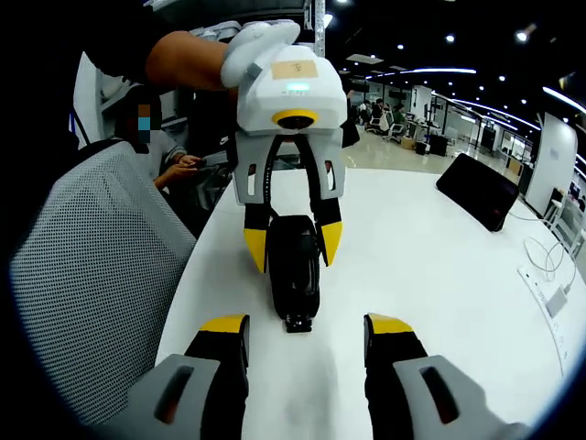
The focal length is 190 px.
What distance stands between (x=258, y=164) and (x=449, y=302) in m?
0.27

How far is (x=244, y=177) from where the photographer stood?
0.16 metres

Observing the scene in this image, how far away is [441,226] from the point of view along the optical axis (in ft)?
1.00

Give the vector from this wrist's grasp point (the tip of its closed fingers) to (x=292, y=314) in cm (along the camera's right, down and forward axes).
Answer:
(-1.1, 2.2, 4.2)

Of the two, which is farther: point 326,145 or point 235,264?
point 235,264

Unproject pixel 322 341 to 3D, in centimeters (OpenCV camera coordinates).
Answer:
(2.1, 11.1, 16.1)

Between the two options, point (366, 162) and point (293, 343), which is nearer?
point (293, 343)

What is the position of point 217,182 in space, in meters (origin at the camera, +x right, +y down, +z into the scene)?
(-0.670, -0.338, 1.446)

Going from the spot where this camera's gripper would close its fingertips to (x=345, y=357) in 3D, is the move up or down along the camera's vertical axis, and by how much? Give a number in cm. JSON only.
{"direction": "down", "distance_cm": 6.0}

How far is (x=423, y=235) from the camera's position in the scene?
0.29 m

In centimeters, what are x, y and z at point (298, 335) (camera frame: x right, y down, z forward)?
(-0.1, 10.8, 16.7)

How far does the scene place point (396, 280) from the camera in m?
0.22

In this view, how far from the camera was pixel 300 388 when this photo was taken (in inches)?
4.83

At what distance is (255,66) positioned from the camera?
0.08 meters

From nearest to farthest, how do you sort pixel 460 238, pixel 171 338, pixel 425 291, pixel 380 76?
1. pixel 171 338
2. pixel 425 291
3. pixel 460 238
4. pixel 380 76

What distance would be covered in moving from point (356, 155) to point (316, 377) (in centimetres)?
359.6

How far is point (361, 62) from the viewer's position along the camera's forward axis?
3.87 m

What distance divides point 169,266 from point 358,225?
30.3cm

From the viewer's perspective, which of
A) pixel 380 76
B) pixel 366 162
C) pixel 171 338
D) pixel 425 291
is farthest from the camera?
pixel 380 76

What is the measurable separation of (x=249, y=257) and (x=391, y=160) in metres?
3.53

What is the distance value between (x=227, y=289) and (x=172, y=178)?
0.86 meters

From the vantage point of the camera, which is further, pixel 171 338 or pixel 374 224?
pixel 374 224

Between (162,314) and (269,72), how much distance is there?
0.28 m

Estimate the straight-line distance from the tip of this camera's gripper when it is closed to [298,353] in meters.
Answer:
0.06

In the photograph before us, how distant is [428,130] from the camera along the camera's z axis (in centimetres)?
365.7

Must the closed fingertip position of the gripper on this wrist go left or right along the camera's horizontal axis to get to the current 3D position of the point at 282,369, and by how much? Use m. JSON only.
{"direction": "left", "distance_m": 0.020}

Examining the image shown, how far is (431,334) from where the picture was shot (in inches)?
5.90
